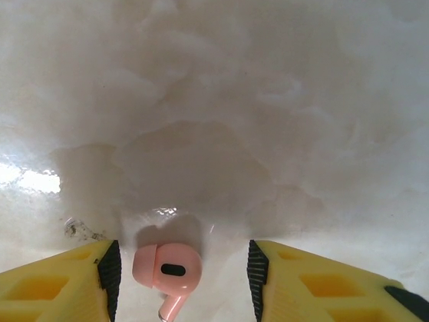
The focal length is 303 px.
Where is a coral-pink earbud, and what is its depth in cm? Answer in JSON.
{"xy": [166, 266], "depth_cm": 8.8}
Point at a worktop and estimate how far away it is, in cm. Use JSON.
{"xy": [191, 68], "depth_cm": 8.0}
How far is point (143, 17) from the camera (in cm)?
7.5
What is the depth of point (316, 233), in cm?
10.2
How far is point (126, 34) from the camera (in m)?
0.08
